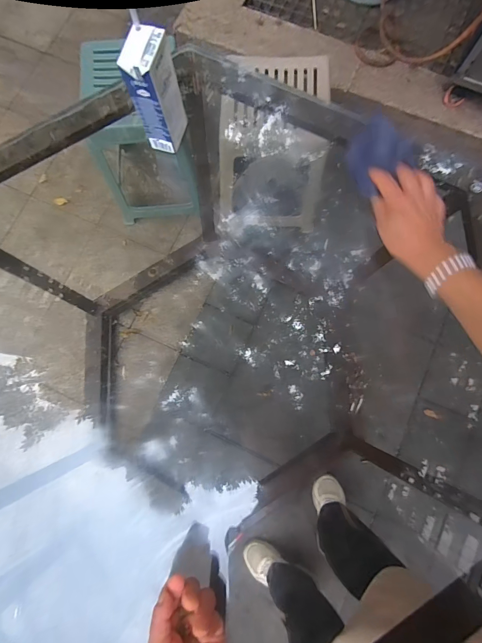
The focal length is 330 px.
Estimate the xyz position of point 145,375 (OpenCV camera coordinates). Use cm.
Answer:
(-34.4, 19.6, 119.7)

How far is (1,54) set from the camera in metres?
1.47

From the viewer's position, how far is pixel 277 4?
128.0cm

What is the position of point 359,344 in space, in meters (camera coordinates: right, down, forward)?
(0.420, 0.083, 1.174)

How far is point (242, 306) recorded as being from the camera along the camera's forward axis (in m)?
1.21

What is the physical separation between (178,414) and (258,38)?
140.7cm

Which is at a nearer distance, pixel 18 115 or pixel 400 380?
pixel 400 380

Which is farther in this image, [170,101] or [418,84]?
[418,84]

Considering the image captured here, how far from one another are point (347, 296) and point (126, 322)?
0.81 meters

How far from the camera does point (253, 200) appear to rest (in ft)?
3.75

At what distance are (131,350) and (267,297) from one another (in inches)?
20.79

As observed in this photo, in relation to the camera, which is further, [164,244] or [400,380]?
[164,244]

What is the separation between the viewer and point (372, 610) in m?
0.57

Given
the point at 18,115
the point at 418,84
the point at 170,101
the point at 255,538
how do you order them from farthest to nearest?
1. the point at 18,115
2. the point at 418,84
3. the point at 255,538
4. the point at 170,101

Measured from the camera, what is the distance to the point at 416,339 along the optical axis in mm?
1127

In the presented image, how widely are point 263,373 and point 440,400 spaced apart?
59.7 centimetres

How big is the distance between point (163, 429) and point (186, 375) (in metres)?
0.20

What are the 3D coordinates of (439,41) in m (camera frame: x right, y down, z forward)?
(0.738, -1.038, 1.235)

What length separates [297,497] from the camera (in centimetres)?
107.9

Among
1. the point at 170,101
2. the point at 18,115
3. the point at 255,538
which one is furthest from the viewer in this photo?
the point at 18,115

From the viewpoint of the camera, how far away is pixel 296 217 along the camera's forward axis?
46.04 inches

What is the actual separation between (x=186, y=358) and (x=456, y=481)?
0.98m

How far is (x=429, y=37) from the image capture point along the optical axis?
1.25 m
